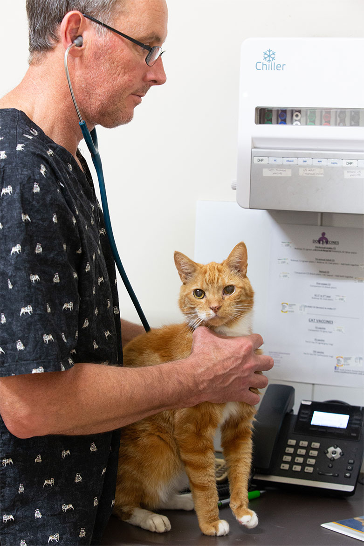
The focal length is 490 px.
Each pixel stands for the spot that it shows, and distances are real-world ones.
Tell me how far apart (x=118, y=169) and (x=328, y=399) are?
102 cm

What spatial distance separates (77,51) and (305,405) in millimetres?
1051

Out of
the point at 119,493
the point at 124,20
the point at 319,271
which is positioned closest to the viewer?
the point at 124,20

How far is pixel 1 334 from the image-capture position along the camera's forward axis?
2.35 ft

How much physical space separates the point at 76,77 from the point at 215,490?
880mm

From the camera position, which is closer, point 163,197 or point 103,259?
point 103,259

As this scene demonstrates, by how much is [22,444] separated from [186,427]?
1.23ft

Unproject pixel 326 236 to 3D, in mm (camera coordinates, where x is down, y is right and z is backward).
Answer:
(-115, 452, -1543)

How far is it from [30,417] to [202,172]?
3.53 feet

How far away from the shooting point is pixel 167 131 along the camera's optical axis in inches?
64.6

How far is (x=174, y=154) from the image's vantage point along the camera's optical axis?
5.39ft

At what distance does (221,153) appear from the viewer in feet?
5.26

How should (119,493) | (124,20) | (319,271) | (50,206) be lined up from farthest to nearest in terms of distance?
(319,271) → (119,493) → (124,20) → (50,206)

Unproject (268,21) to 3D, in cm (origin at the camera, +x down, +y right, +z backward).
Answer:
(-77, 26, -151)

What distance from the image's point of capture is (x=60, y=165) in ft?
2.83

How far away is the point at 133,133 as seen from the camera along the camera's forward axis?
1669 millimetres

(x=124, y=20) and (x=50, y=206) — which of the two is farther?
(x=124, y=20)

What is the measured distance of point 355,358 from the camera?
1.53 meters

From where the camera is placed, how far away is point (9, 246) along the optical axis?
0.71 meters

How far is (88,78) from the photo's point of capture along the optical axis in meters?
0.91

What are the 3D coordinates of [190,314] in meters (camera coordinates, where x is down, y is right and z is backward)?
(0.10, 0.02, -1.20)

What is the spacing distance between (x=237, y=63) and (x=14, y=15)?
81cm

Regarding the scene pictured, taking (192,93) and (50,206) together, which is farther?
(192,93)
